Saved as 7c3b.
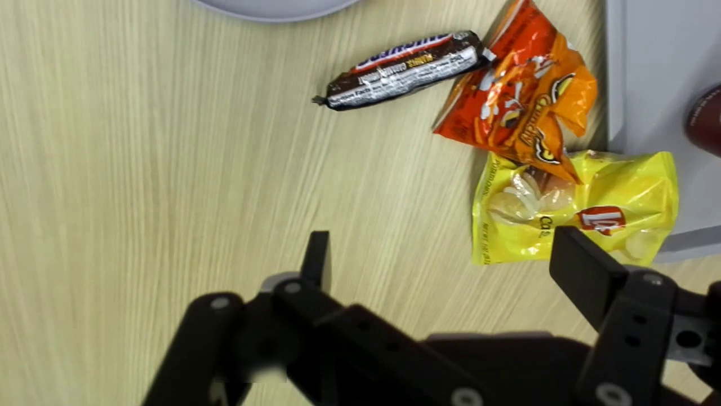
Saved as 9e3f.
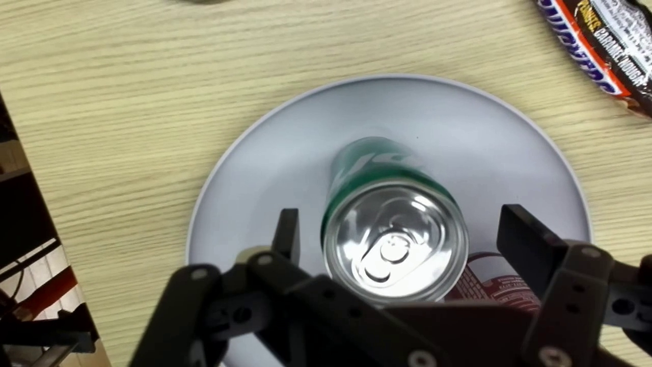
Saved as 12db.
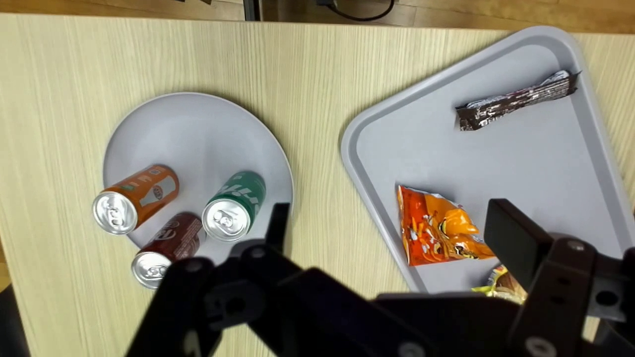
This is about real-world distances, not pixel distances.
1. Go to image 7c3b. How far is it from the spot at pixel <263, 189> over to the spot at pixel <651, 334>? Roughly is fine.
34 centimeters
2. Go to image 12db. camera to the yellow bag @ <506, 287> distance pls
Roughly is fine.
50 centimeters
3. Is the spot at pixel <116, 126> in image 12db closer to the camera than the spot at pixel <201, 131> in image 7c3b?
No
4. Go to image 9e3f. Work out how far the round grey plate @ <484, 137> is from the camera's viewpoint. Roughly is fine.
23 centimeters
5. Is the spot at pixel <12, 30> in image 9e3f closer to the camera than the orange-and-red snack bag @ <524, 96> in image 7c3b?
Yes
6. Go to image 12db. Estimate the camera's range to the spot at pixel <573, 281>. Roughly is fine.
9 centimeters
